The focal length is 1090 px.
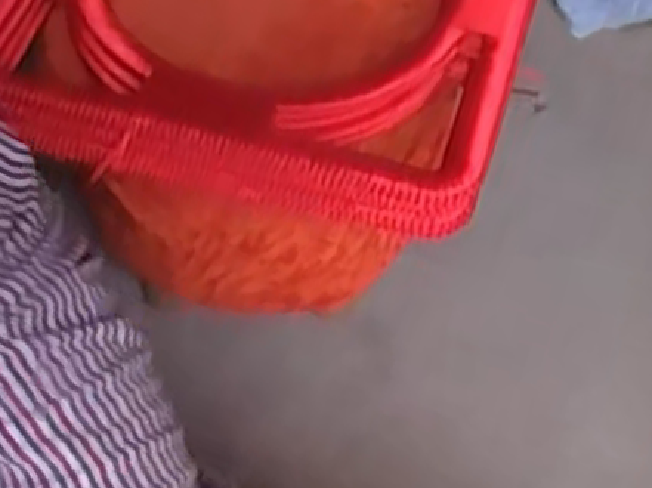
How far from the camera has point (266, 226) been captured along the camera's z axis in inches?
29.10

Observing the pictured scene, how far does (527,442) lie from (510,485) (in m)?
0.036

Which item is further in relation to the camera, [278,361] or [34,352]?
[278,361]

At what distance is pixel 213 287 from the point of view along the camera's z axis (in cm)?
78.1

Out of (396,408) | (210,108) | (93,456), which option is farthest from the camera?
(396,408)

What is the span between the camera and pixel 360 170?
0.617m

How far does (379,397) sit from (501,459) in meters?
0.107

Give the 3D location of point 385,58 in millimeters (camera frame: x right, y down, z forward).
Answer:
(38, -122, 728)

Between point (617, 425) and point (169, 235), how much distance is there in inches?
14.69

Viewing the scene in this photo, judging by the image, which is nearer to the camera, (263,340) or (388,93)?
(388,93)

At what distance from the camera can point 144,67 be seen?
0.663m

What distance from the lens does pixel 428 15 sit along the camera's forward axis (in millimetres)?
739

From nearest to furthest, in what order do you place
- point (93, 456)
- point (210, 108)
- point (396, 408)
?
1. point (93, 456)
2. point (210, 108)
3. point (396, 408)

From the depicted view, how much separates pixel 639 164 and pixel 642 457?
370 mm

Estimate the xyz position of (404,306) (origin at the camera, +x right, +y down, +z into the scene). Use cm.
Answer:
(6.4, 5.2, 90.1)

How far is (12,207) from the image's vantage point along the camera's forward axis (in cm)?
33.5

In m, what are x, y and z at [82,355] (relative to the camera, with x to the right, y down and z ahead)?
(-0.075, 0.034, 0.328)

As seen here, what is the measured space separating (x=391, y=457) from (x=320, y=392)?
7.8cm

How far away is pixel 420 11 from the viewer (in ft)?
2.444

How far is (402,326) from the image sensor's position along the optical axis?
0.896 meters

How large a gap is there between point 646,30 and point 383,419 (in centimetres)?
51.3

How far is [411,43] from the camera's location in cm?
73.0

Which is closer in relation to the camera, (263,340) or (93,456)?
(93,456)
